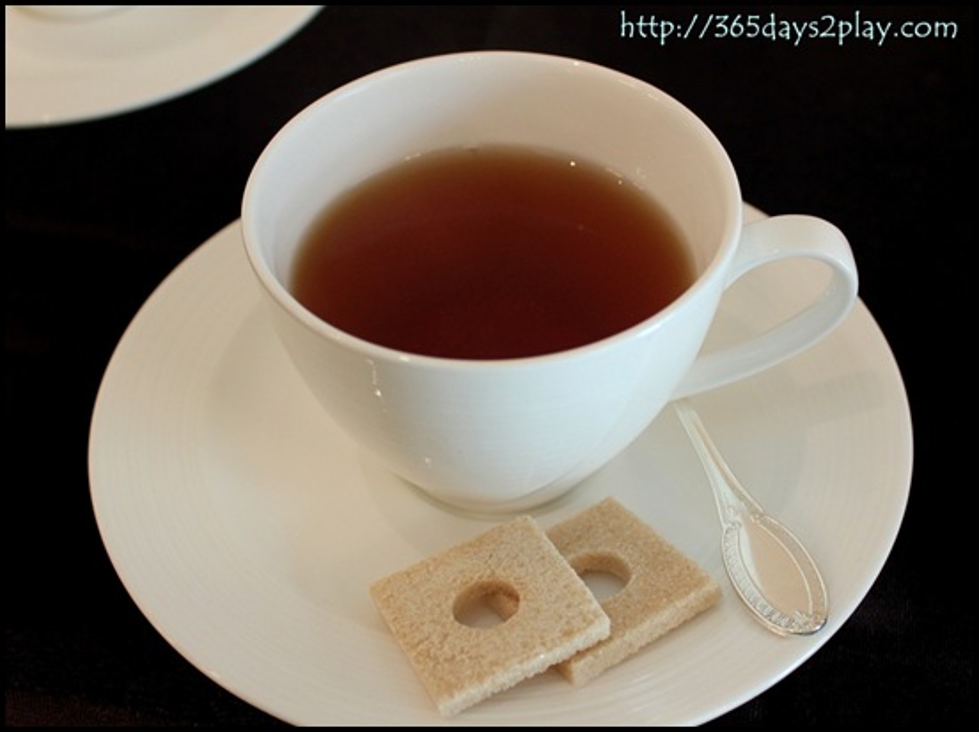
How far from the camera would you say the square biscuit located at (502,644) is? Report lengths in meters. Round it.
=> That's 0.30 m.
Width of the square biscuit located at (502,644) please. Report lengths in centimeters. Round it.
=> About 4 cm across.
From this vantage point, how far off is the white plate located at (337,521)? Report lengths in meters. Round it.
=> It's about 0.34 m away.
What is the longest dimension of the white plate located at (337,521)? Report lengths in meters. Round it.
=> About 0.16 m.
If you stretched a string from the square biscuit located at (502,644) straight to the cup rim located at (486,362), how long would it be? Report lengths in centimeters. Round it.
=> About 5 cm apart.
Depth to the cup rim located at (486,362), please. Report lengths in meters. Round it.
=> That's 0.29 m.
